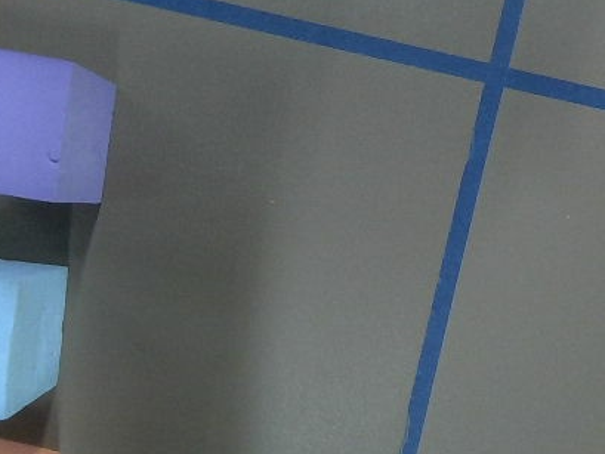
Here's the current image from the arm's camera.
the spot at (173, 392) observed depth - 14.1 in
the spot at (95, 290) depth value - 14.1 in
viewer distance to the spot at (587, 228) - 13.7 in
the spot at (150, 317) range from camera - 14.1 in
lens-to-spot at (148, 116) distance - 13.9 in
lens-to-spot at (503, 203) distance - 13.7 in
